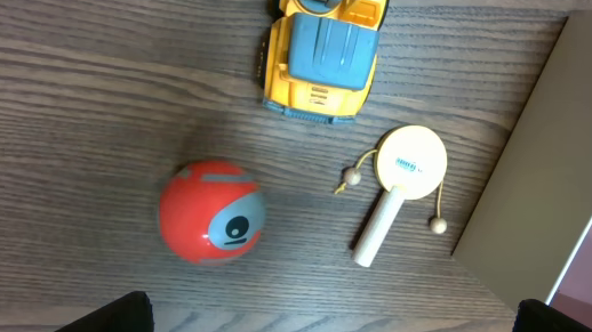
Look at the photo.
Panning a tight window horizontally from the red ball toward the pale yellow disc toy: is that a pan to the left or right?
Right
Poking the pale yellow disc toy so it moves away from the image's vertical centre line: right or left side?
Left
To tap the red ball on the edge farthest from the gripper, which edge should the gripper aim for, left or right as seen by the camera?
Left
